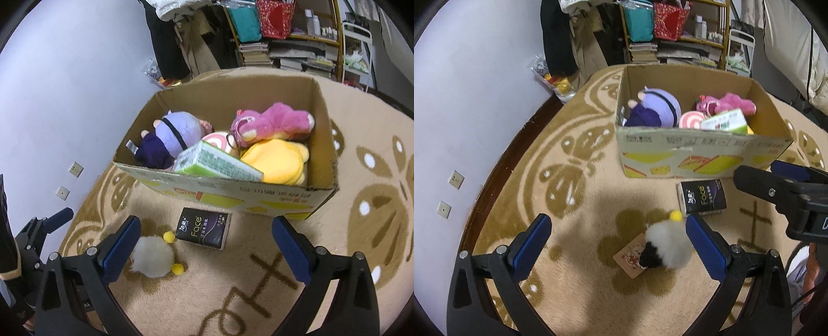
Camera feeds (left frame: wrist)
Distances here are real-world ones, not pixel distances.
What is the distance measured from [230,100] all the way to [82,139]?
1071mm

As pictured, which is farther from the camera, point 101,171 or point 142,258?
point 101,171

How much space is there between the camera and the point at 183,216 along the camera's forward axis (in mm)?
209

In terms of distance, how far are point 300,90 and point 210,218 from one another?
202 mm

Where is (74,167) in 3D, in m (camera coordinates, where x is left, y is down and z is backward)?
(0.916, -0.031, -0.830)

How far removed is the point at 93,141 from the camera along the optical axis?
89.4 centimetres

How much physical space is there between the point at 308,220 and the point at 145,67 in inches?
49.38

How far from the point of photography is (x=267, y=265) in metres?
0.161

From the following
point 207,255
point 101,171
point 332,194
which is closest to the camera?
point 332,194

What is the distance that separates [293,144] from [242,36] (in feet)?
3.119

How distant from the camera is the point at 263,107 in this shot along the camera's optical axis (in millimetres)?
207

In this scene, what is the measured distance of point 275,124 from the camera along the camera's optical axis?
0.585 feet

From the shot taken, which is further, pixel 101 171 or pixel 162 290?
pixel 101 171

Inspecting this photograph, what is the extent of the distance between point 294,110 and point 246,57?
0.948 meters

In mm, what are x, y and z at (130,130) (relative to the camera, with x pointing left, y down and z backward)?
(110, -59, -209)

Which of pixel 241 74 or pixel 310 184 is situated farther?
pixel 241 74

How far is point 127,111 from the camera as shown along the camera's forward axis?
3.332 ft

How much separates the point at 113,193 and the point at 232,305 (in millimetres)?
334

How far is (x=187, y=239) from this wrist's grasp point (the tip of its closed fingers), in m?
0.084

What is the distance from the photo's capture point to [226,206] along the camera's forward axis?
201 mm

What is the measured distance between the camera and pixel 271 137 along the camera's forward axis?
19.1cm

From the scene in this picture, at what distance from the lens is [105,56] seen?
27.33 inches

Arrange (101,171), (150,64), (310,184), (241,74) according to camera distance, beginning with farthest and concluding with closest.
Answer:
(101,171) > (150,64) > (241,74) > (310,184)

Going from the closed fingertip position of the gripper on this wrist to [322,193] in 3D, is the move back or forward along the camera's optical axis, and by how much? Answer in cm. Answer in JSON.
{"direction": "back", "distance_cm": 3.7}

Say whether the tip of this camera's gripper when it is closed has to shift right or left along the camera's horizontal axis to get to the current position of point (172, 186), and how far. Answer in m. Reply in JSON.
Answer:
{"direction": "left", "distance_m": 0.042}

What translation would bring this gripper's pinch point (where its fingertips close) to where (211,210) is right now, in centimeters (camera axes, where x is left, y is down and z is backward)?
(-0.6, 2.0, -9.6)

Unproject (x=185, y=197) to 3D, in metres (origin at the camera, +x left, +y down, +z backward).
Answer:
(0.030, 0.037, -0.224)
